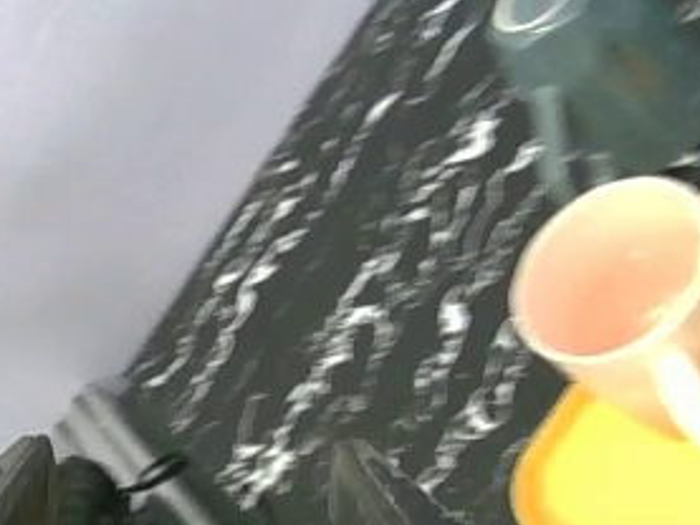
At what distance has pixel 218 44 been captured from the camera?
2.821ft

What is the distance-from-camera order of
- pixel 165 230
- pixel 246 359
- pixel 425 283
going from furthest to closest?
pixel 165 230
pixel 246 359
pixel 425 283

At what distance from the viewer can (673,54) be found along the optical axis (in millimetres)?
531

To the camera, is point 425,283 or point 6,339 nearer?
point 425,283

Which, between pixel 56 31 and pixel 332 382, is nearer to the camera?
pixel 332 382

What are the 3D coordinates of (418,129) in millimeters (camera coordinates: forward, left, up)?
(736, -47, 94)

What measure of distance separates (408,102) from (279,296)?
0.17 metres

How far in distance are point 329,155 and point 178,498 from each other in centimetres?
29.6

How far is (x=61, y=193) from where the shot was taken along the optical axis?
819 mm

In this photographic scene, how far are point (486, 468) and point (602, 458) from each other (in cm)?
6.9

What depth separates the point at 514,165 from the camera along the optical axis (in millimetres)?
645

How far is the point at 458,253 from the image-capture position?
0.64m

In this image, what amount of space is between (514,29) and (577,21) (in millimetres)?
32

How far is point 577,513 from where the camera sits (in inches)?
18.66

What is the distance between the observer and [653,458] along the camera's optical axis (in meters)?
0.47

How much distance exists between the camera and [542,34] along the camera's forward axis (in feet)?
1.66

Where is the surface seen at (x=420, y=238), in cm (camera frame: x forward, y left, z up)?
(66.9, -4.4, 1.5)

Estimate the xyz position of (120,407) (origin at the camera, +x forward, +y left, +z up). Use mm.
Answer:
(829, 198, -125)

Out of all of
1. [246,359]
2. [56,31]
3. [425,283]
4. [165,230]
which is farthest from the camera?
[165,230]

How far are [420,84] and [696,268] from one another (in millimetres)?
359

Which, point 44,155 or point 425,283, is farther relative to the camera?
point 44,155

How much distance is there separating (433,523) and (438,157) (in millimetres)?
607

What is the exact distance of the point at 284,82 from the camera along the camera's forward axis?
900 millimetres
